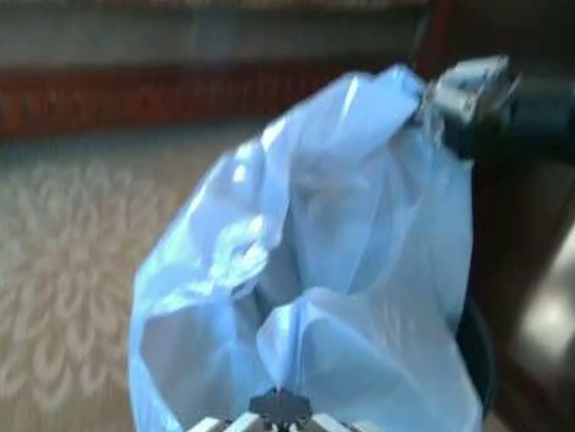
Query: Between the spot at (86, 228) and the spot at (70, 204), how far is it? [mm] Leave out the unit.
Result: 60
Query: The spot at (70, 204) and the spot at (125, 136): which of them is farther from the lens?
Result: spot at (125, 136)
Query: What is the depth value of the spot at (424, 224)? [mm] Leave out the unit.
Result: 352
Query: What's the camera depth reading for the spot at (7, 309)? [mm] Leave out the unit.
Result: 571
Query: For this image, is the camera closer to the spot at (409, 170) or not, when compared with the spot at (17, 366)?
Result: Yep
Query: For this image, is the spot at (86, 228) less than 400 millimeters away from the camera?
Result: Nope
